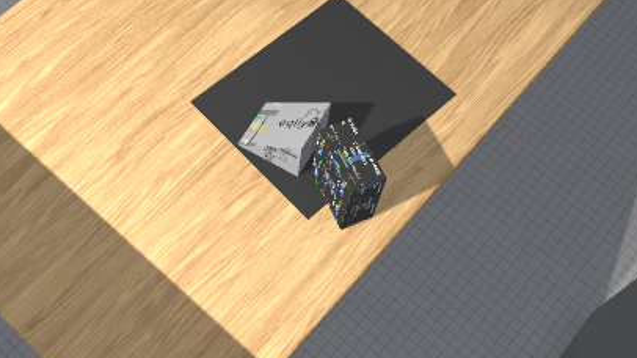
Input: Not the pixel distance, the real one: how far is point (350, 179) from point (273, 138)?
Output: ~136 mm
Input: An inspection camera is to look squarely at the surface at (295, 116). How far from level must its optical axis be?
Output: ~50°
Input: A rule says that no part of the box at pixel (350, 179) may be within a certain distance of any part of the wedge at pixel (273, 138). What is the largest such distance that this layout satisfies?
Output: ~12 mm
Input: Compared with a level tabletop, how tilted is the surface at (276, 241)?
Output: ~0°
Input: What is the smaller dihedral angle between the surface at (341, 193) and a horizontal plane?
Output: ~90°
